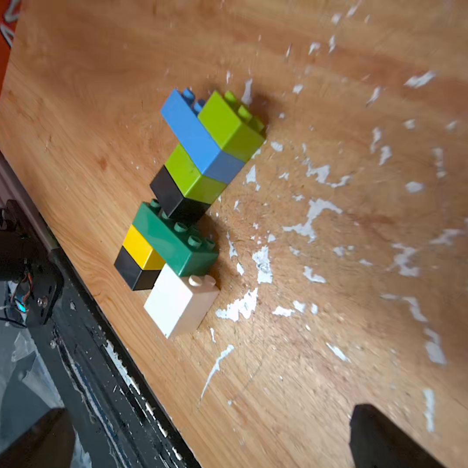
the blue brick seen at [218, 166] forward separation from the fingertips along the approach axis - 13.4 centimetres
